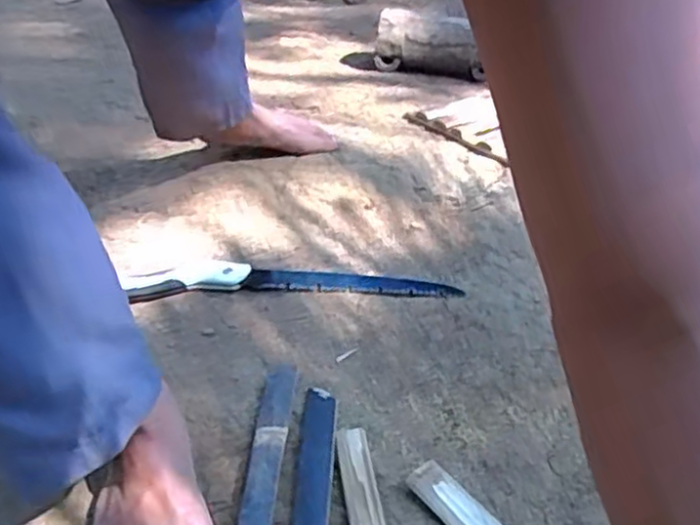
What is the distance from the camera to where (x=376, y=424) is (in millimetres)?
766

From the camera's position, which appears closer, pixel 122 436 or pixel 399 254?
pixel 122 436

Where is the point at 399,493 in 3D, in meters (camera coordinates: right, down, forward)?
(0.051, 0.229, 0.684)

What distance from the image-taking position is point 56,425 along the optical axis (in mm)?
576

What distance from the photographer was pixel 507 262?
100.3 centimetres

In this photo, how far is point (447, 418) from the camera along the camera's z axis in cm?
77.4

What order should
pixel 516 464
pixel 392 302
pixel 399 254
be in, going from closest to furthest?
pixel 516 464 < pixel 392 302 < pixel 399 254

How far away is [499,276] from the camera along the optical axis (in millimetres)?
972

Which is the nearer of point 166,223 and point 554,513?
point 554,513

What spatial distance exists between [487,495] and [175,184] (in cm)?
75.6

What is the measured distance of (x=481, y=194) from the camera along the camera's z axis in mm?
1181

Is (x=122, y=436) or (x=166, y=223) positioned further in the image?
(x=166, y=223)

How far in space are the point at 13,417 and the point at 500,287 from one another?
60.5cm

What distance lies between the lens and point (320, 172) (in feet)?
4.054

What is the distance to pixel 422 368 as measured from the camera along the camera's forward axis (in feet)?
2.759

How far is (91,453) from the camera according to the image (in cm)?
61.7

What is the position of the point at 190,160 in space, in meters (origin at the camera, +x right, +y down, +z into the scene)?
(-0.259, -0.168, 1.270)

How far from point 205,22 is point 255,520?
23.76 inches

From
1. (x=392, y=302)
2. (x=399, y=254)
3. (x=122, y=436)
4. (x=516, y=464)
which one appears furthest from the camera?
(x=399, y=254)

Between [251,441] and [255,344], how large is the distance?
16.9 centimetres

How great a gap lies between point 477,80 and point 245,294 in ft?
3.161

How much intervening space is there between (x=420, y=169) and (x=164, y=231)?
448mm

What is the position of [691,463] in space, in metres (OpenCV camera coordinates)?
(0.138, 0.081, 0.262)
